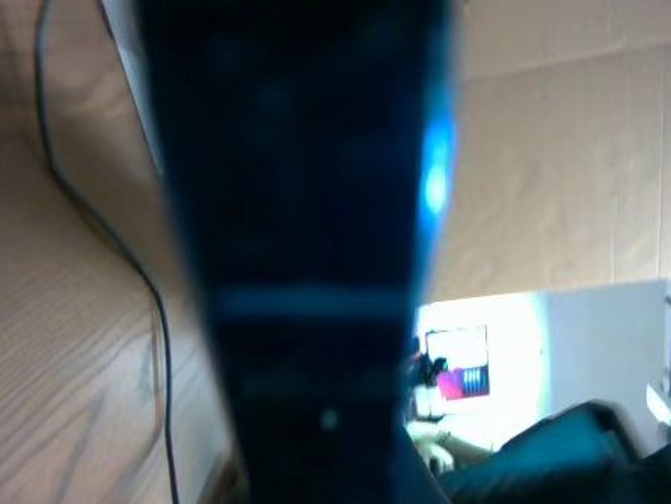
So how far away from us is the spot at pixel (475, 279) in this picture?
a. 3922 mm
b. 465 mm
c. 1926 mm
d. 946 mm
d
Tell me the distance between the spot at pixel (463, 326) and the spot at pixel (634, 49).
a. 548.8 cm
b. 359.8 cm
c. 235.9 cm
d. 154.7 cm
c
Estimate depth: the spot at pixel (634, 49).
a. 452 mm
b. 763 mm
b
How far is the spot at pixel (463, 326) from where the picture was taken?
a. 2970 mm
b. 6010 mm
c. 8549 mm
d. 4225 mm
a
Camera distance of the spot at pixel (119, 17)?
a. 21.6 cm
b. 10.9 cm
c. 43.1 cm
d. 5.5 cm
c
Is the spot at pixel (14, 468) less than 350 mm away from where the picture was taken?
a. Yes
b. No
a
